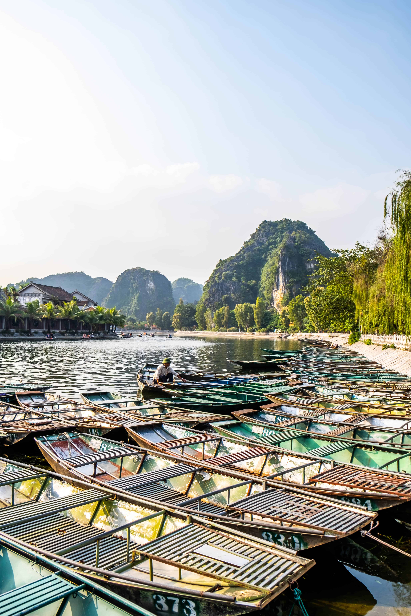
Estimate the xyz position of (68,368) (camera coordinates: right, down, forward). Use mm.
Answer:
(-9271, 4116, 27984)

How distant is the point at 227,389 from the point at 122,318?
66.5 m

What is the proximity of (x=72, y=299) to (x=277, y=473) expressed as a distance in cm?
7540

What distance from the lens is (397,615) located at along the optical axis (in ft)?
13.6

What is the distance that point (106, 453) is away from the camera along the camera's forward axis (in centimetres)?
688

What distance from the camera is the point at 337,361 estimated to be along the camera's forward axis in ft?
81.5

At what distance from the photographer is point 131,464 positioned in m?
7.06

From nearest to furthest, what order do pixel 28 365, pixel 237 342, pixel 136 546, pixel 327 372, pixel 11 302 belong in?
pixel 136 546 → pixel 327 372 → pixel 28 365 → pixel 11 302 → pixel 237 342

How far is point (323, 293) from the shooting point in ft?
170

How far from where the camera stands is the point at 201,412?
35.5 ft

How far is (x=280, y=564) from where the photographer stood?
3623 millimetres

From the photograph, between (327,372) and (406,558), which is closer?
(406,558)

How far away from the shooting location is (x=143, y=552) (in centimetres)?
371

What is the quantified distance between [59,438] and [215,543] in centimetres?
552

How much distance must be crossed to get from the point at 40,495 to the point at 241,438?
3.59 metres

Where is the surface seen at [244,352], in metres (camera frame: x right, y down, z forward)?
(4.34, 4.96, 45.84)

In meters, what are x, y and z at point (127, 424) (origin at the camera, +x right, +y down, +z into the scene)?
(-1.66, 2.48, 8.79)

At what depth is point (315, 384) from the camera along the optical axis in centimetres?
1634

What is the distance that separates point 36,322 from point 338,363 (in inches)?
2077

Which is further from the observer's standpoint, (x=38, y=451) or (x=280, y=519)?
(x=38, y=451)

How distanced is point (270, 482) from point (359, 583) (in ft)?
4.69

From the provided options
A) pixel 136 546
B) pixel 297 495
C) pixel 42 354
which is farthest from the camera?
pixel 42 354

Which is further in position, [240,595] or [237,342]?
[237,342]
